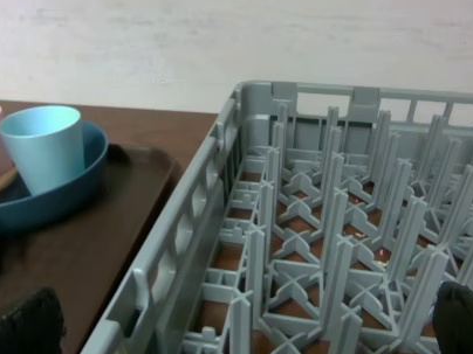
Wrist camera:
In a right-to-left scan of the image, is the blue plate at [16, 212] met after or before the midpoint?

After

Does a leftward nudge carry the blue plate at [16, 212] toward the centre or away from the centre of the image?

Away from the centre

